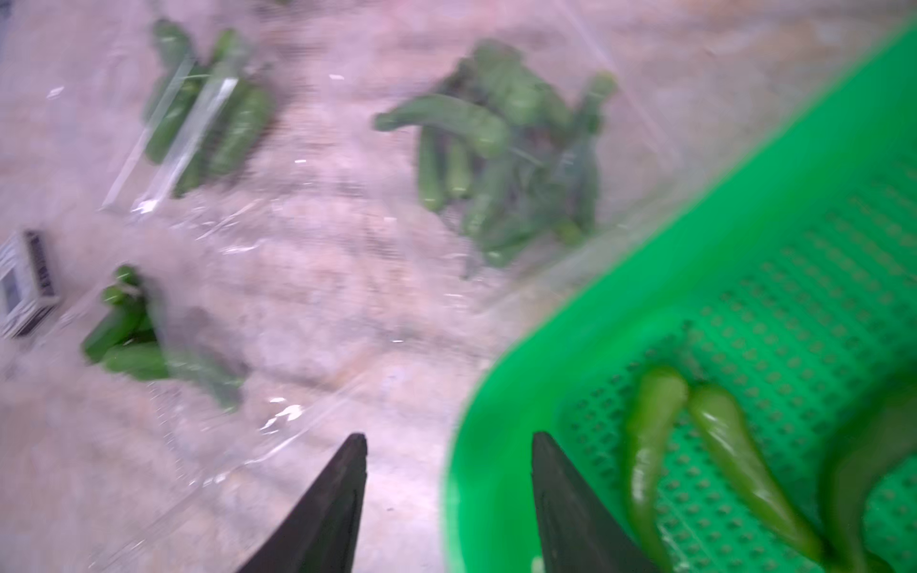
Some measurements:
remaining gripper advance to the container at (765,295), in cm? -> About 8.1 centimeters
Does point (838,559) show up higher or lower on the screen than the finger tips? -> Lower
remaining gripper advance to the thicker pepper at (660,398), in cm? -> About 5.5 centimeters
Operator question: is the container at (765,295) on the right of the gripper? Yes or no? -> Yes
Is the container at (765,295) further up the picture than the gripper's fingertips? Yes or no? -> Yes
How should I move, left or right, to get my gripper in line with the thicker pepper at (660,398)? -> Right
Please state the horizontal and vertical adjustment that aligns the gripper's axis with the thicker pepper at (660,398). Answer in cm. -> 10.5 centimeters to the right, then 3.5 centimeters down
